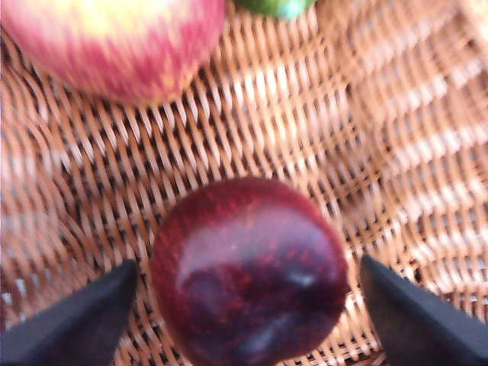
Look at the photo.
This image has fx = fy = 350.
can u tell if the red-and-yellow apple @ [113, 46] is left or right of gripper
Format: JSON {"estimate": "left"}
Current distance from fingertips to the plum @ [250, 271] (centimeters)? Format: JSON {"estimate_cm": 3.2}
